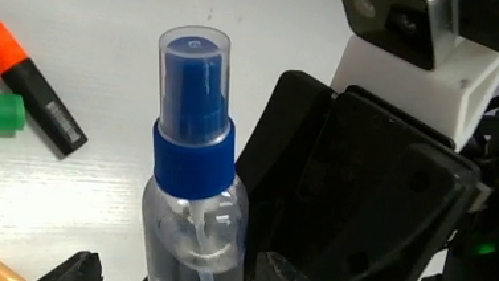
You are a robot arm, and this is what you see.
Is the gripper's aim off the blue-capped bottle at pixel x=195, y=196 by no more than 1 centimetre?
no
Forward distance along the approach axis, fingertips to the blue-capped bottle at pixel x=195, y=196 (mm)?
Around 7 millimetres to go.
